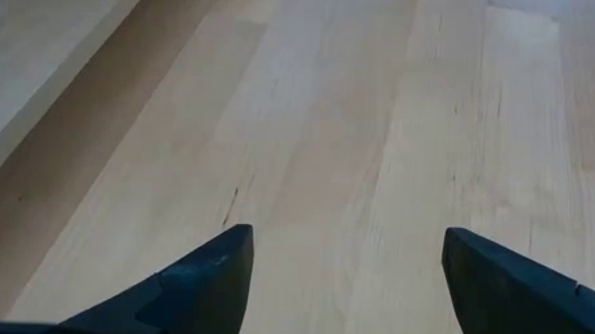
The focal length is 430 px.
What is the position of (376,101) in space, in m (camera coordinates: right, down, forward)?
(0.044, -0.036, 0.235)

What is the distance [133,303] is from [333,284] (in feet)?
0.40

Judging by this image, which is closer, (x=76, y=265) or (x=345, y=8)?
(x=76, y=265)

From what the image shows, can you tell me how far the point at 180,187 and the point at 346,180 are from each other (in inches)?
3.18

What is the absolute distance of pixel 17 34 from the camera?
0.669 feet

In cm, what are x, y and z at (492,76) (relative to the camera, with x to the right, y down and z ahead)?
(11.2, -5.2, 24.3)

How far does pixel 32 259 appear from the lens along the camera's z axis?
0.19 metres

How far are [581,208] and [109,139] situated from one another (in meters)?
0.23

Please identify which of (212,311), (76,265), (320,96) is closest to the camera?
(212,311)

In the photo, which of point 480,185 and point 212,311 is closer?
point 212,311

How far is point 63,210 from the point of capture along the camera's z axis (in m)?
0.20

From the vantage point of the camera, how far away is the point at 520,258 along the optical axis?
8.4cm

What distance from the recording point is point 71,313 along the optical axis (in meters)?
0.17

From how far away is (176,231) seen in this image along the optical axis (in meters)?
0.19

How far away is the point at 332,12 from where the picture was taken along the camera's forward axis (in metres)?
0.28

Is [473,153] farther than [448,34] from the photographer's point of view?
No

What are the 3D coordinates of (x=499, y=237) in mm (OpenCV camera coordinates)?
(90, 31, 185)

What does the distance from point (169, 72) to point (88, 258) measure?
118 millimetres

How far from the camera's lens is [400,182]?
0.671 ft

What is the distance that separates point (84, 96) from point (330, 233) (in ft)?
0.54

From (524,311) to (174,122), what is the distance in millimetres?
197

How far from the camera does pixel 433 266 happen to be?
0.18 metres

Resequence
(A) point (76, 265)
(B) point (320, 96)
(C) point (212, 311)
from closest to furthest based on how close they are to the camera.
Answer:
1. (C) point (212, 311)
2. (A) point (76, 265)
3. (B) point (320, 96)
